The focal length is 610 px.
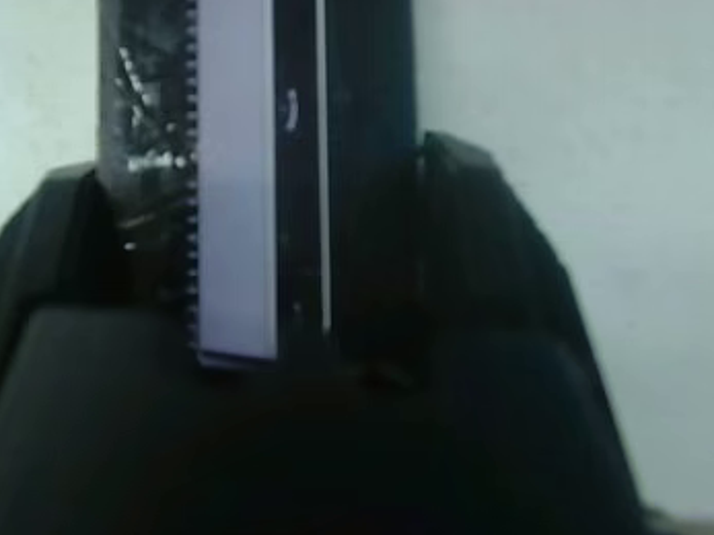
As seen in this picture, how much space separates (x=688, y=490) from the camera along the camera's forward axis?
142 millimetres

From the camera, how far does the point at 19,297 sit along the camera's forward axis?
0.07 m

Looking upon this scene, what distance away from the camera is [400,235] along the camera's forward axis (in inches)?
4.01

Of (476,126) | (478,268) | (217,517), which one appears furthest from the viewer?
(476,126)

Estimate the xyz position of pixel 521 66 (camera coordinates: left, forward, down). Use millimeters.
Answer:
(-36, 138, -44)

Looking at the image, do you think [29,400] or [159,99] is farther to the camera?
[159,99]

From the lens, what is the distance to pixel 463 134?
0.440ft

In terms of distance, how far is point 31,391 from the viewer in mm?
49

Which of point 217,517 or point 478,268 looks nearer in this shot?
point 217,517

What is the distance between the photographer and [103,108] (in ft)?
0.30

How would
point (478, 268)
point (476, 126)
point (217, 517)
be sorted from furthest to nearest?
point (476, 126), point (478, 268), point (217, 517)

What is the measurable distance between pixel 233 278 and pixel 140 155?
0.083 ft

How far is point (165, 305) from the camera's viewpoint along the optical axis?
0.09 m

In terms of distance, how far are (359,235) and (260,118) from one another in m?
0.02

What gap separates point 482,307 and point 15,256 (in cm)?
6.0

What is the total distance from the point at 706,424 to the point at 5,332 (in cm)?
13.9

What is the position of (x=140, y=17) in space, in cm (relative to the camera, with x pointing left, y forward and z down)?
(3.5, 9.2, -4.1)

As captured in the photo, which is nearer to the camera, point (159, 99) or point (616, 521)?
point (616, 521)

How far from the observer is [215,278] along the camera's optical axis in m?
0.09

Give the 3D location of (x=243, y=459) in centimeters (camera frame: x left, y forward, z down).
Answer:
(0.9, 4.8, 1.5)

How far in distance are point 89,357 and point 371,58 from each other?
69 mm

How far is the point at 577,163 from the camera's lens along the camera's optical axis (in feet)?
0.46

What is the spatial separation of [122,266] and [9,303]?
2.5cm
